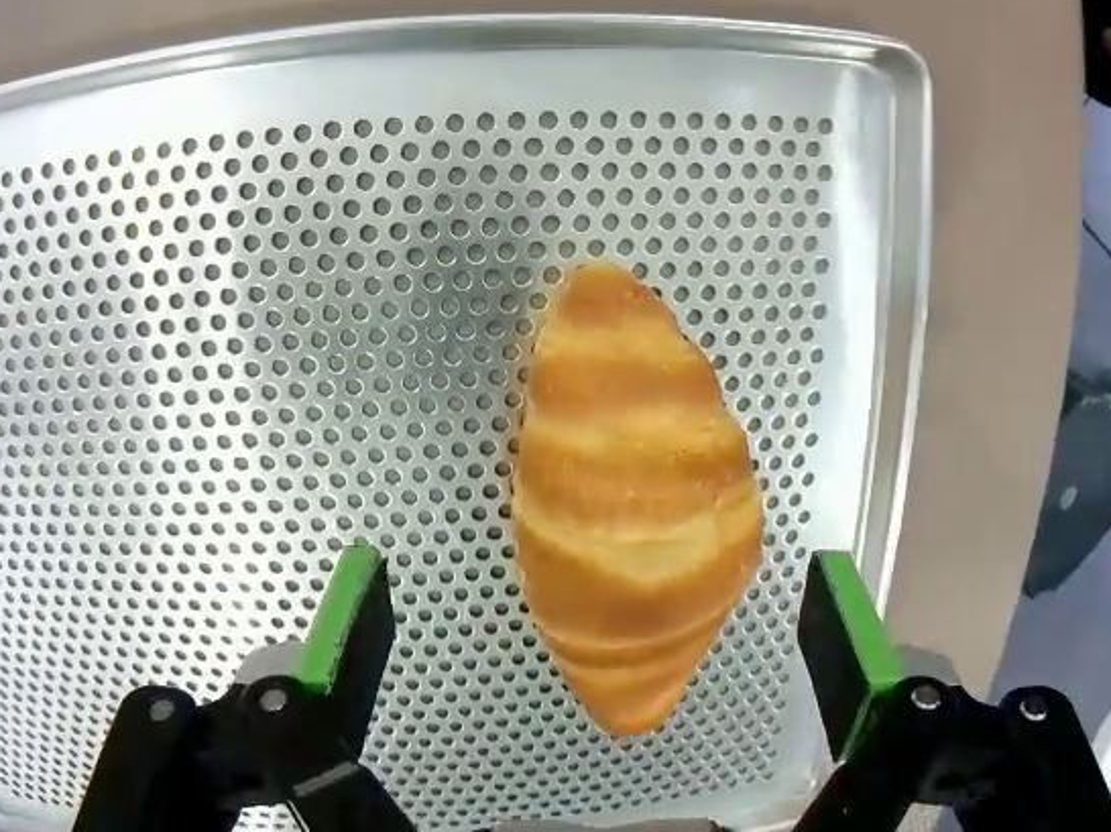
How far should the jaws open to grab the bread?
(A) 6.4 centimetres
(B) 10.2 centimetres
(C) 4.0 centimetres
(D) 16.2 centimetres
A
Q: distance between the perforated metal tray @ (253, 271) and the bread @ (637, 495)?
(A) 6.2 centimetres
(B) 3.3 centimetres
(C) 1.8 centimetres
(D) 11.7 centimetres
D
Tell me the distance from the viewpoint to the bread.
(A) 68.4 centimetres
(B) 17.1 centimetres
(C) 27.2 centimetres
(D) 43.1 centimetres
B
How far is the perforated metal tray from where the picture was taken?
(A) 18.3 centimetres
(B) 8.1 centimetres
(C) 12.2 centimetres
A
